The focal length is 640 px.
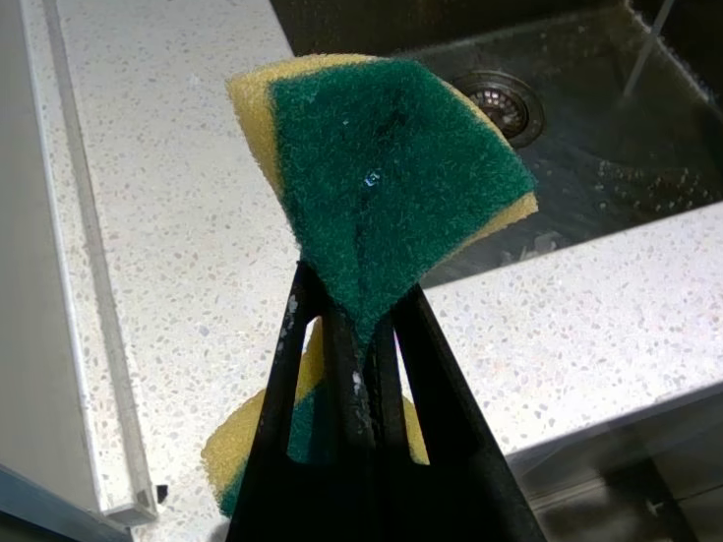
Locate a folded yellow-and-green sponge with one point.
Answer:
[379,172]

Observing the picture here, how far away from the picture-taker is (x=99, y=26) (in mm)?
412

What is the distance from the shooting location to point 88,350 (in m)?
0.287

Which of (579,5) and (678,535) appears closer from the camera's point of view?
(579,5)

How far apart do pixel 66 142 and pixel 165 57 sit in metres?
0.095

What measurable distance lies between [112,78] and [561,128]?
519 millimetres

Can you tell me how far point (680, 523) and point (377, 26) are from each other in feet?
3.167

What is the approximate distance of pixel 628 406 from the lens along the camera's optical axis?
1.101 feet

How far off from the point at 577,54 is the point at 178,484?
717 millimetres

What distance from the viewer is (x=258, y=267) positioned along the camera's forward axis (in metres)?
0.340

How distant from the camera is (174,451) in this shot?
29.4 centimetres

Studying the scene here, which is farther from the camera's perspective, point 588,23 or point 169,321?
point 588,23

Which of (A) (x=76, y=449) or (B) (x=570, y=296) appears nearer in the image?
(A) (x=76, y=449)

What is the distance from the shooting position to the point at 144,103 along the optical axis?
38.4 centimetres

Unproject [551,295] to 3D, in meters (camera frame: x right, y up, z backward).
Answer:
(0.103, -0.014, -0.363)

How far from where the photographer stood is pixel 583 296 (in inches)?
14.39

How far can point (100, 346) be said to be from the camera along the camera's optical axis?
0.289 meters

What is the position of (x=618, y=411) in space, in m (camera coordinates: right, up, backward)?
(0.128, -0.071, -0.333)
